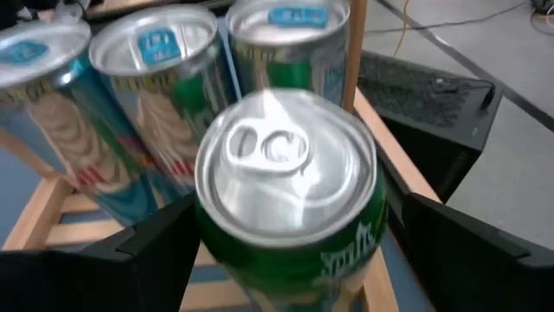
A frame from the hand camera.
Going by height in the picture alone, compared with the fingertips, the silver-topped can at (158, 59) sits higher.
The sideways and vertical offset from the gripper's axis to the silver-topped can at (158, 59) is 5.6 cm left and 5.3 cm up.
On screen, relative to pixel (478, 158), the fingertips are lower.
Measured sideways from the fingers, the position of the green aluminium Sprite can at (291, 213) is 0.8 cm left.
